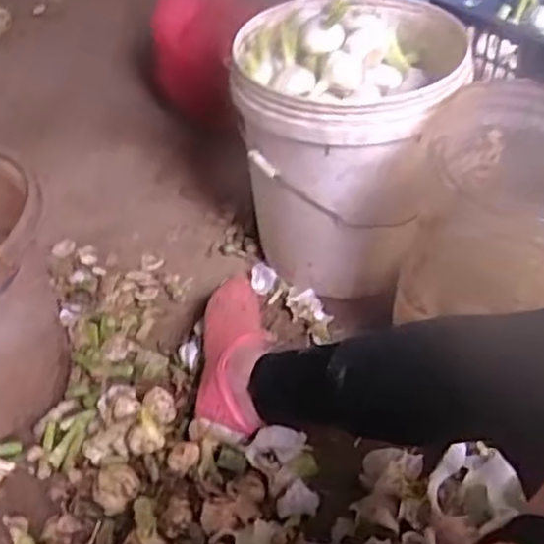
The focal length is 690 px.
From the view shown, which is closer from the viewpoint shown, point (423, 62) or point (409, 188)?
point (409, 188)

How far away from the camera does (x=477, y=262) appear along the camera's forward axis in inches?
29.05

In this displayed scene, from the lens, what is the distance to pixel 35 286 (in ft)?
2.526

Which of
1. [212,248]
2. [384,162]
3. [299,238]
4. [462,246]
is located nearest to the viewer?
[462,246]

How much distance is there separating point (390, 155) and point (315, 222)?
13.9 cm

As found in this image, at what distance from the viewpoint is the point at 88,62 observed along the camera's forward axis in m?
1.791

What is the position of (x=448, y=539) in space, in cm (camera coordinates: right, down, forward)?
(18.6, 28.3, 73.4)

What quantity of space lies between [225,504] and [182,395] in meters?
0.194

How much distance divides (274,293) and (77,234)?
46.5 centimetres

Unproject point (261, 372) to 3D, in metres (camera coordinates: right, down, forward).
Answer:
(-0.012, 0.118, 0.810)

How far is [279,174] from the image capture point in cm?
89.5

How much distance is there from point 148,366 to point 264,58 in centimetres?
44.2

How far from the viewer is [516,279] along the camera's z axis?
731mm

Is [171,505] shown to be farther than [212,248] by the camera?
No

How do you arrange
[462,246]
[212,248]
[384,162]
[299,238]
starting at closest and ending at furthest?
1. [462,246]
2. [384,162]
3. [299,238]
4. [212,248]

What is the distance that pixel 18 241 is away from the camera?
28.27 inches

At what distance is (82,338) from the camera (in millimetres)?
950

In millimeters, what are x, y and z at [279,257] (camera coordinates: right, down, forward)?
(10, -21, 1014)

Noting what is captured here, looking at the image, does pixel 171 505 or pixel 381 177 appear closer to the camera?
pixel 171 505

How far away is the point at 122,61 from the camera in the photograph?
166.6 cm

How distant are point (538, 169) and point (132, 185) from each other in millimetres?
737

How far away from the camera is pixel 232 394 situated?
2.681 feet

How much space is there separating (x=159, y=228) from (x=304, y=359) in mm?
489
